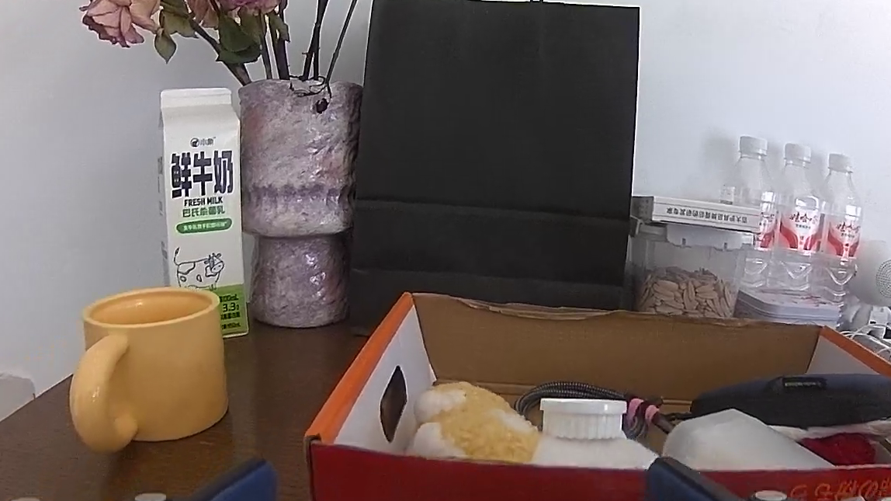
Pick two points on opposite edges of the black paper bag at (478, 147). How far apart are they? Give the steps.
Real span ≈ 24.7 cm
Edges: (360, 141), (633, 157)
Apparent span = √((633 - 360)² + (157 - 141)²) = 273 px
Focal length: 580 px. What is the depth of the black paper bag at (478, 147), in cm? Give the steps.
Distance from the camera = focal length · real span / apparent span = 580 · 24.7 / 273 = 52.5 cm
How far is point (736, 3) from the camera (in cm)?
54.7
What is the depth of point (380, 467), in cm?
19.1
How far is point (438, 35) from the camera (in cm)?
48.5
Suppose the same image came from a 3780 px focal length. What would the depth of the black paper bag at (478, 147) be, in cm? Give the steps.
Distance from the camera = focal length · real span / apparent span = 3780 · 24.7 / 273 = 342.0 cm
